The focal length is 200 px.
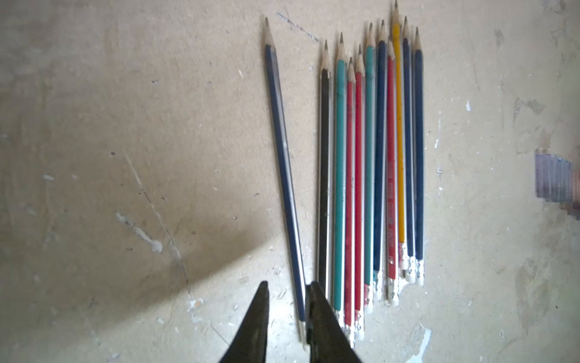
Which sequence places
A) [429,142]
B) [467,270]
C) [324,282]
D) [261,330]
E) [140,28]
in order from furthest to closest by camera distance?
[467,270] → [429,142] → [324,282] → [140,28] → [261,330]

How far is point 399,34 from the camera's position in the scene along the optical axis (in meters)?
0.150

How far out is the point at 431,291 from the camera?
0.569 ft

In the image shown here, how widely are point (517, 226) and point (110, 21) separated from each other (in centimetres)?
37.3

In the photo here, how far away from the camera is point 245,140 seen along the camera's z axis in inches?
4.55

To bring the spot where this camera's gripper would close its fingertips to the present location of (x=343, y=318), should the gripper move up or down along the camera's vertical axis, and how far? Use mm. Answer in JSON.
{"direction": "down", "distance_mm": 37}

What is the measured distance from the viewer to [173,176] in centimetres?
10.3

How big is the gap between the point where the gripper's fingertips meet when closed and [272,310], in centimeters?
3.8

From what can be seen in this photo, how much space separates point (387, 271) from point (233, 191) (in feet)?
0.417

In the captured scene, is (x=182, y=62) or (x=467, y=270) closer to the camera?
(x=182, y=62)

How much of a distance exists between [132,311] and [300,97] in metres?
0.139

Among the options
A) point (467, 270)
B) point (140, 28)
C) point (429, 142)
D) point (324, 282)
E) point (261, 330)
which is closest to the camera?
point (261, 330)

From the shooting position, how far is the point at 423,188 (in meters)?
0.168

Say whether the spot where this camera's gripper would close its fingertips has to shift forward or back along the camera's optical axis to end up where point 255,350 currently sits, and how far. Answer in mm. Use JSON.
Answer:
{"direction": "back", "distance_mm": 35}

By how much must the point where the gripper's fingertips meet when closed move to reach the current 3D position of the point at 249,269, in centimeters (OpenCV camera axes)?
(-2.2, -0.2, 2.2)

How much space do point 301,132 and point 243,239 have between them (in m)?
0.070

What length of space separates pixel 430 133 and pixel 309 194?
12.1 centimetres

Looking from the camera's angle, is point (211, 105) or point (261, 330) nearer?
point (261, 330)

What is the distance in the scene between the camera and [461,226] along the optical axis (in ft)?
0.611

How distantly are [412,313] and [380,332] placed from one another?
34 mm

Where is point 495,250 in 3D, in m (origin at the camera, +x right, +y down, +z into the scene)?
(0.211, 0.068, 0.207)

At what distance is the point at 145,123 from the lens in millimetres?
99

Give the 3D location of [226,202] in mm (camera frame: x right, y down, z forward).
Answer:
(-34, 12, 113)

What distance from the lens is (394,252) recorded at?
0.492 ft

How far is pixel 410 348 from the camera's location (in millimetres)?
165

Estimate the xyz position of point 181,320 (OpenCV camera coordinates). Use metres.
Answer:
(-0.056, 0.068, 0.106)

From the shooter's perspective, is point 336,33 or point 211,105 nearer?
point 211,105
